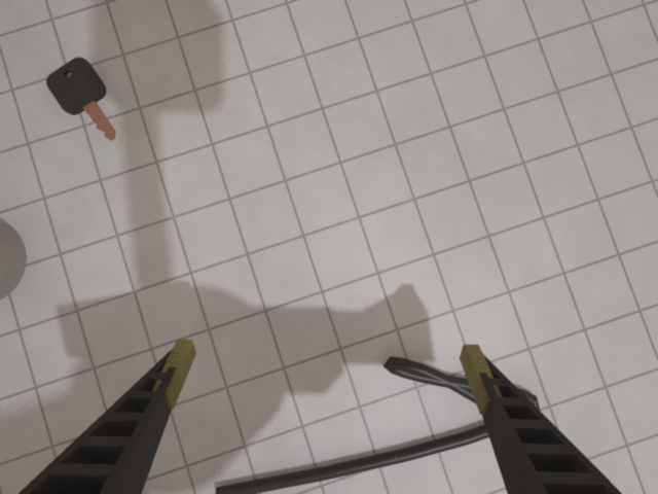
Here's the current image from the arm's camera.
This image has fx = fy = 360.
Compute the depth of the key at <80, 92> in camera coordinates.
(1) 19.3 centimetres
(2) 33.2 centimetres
1
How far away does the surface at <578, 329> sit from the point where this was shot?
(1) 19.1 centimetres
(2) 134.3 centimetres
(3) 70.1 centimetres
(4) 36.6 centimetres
1
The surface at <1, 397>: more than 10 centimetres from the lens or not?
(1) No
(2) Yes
2
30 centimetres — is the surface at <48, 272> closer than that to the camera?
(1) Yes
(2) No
1
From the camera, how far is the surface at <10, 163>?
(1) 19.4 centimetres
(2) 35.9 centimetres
1
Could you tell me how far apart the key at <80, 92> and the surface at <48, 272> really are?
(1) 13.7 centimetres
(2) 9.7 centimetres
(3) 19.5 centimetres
2
